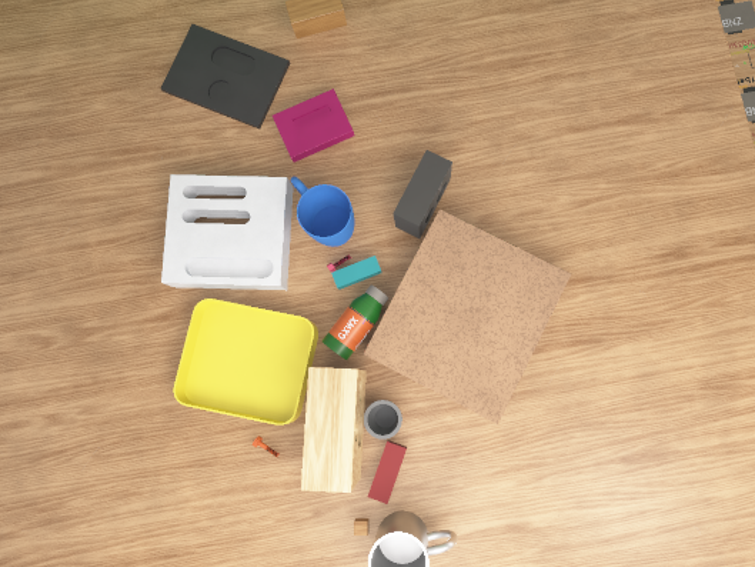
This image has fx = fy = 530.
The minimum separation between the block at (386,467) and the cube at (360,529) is 1.1 inches.
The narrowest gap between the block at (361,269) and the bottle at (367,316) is 0.6 inches.
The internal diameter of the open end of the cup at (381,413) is 1.5 inches.
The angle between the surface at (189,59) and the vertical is 90 degrees.
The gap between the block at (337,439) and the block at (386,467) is 0.7 inches.
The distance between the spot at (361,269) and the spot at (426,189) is 5.4 inches.
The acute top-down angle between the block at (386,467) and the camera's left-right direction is 70 degrees.
